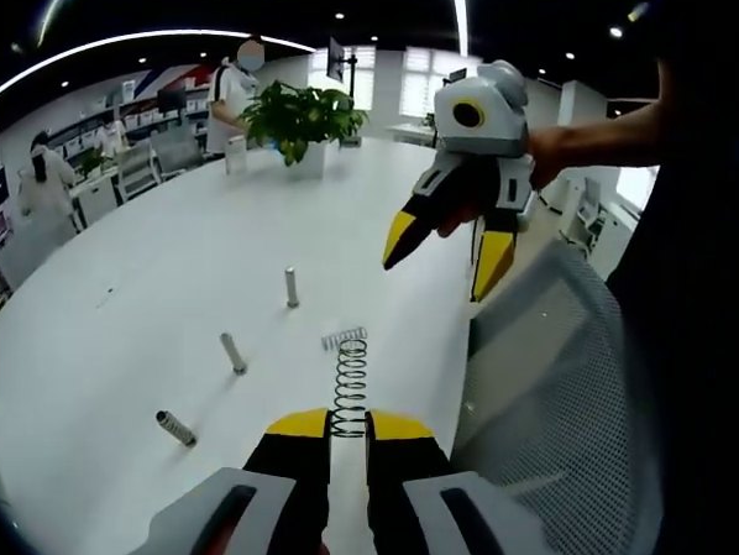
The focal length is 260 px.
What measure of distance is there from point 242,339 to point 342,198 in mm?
475

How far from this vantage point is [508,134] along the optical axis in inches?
6.22

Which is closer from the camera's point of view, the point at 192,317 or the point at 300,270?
the point at 192,317

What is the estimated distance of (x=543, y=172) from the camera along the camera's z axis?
0.207 meters

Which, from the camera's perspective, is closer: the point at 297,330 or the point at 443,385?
the point at 443,385

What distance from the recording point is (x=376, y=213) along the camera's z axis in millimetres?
591

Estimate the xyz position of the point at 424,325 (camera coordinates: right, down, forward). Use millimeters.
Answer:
(71, 61, 327)

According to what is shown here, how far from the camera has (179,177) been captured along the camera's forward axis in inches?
34.80

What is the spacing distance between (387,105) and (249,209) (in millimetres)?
5429

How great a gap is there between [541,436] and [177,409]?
1.202 feet

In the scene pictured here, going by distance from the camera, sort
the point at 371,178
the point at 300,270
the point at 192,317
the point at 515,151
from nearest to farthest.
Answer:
the point at 515,151 → the point at 192,317 → the point at 300,270 → the point at 371,178

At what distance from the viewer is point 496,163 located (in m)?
0.189

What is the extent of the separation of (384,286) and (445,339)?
4.74 inches

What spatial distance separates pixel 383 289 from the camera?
14.79 inches

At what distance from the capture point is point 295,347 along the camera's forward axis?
11.00 inches

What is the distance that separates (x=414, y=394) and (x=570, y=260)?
0.735 ft

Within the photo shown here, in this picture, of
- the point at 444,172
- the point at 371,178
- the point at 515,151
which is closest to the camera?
the point at 515,151

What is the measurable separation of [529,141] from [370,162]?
944 millimetres

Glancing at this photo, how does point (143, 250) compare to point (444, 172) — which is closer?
point (444, 172)

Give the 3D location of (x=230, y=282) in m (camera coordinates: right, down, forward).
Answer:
(-0.210, 0.006, 0.356)

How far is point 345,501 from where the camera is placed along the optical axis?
0.509 feet

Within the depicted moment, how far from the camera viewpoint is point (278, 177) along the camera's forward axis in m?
0.796

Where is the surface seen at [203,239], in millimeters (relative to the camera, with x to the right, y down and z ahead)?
(-338, -83, 454)
